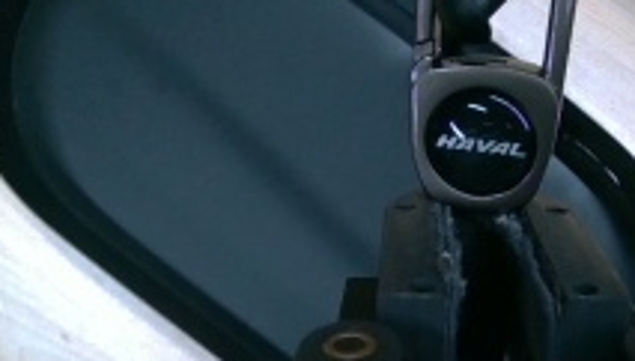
I'd like to know the distance between the spot at pixel (105, 37) and the spot at pixel (222, 207). (in metres) Answer in JSON. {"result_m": 0.085}
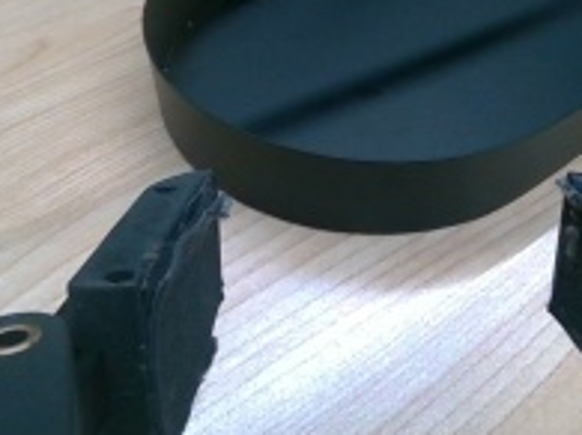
I'd like to know the distance between the spot at pixel (374, 403) and the spot at pixel (111, 25). (in metres) Answer in JSON. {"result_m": 0.186}
